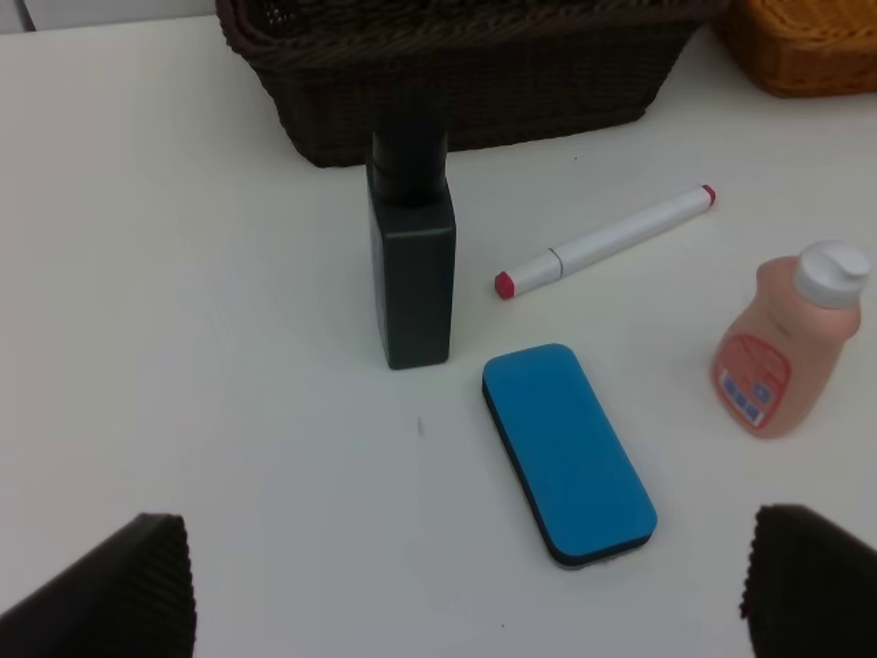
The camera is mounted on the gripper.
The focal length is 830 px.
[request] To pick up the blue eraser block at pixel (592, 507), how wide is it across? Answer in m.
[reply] Best guess: 0.055 m.
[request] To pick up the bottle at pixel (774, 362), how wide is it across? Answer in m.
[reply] Best guess: 0.049 m.
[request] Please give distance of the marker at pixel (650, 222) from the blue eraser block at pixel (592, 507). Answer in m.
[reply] About 0.213 m, straight-line.
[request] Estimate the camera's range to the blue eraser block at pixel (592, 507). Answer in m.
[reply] The camera is 0.399 m from the blue eraser block at pixel (592, 507).
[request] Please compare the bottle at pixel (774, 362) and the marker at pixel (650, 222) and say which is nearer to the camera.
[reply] The bottle is nearer the lens.
